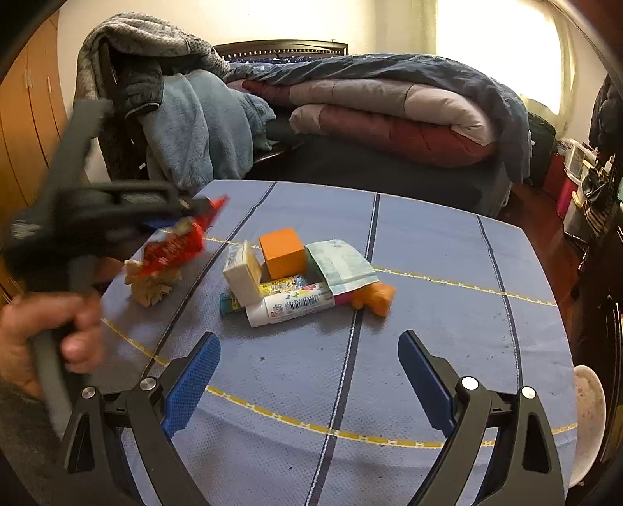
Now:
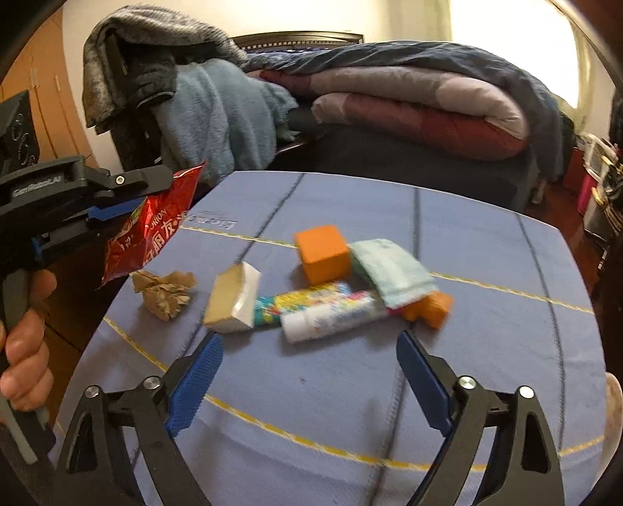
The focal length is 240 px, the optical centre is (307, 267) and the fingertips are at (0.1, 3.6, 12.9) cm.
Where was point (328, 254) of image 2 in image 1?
[285, 253]
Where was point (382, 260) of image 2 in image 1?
[333, 257]
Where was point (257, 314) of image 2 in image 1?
[225, 303]
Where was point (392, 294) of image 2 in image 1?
[338, 285]
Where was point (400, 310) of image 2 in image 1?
[346, 298]
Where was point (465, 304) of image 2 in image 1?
[411, 295]
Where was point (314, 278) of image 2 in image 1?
[275, 273]
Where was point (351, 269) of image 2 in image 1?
[307, 266]
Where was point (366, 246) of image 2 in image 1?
[321, 245]
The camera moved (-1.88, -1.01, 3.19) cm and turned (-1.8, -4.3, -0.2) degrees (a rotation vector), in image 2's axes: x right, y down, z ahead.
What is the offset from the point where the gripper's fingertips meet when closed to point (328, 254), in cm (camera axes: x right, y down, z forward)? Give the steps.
Match in image 1: (285, 253)
Lens distortion: small
With the camera's turn undone = (285, 253) rotated by (1.8, 4.3, 0.2) degrees = (303, 245)
Disparity in x = 303 - 328 = -25 px
Pixels from centre = 303 - 307 = -4 px
Depth = (focal length × move right - pixels from centre × move ahead) / disparity = (240 × (-1.88) - (-4) × 3.19) / (-25) = (-451.2 - (-12.76)) / (-25) = -438.44 / (-25) = 17.5 cm
Right of the camera = (x - centre x) × depth / focal length = (328 - 307) × 17.5 / 240 = 1.5 cm
Down from the camera = (y - centre y) × depth / focal length = (254 - 267) × 17.5 / 240 = -0.9 cm
From the fingertips = (right, down, depth) - fingertips = (1.5, -0.9, 17.5) - (0.1, 3.6, 12.9) = (1.4, -4.5, 4.6) cm
Would closing now pinch that exact spot? no
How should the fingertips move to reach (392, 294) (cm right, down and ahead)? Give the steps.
Match in image 1: (338, 285)
Lens distortion: too large to triangulate
Depth ≈ 14.8 cm
Right of the camera ≈ 5.6 cm
Down from the camera ≈ 1.8 cm
From the fingertips = (right, down, depth) - fingertips = (5.6, 1.8, 14.8) - (0.1, 3.6, 12.9) = (5.5, -1.8, 1.9) cm
Would closing now pinch that exact spot? no
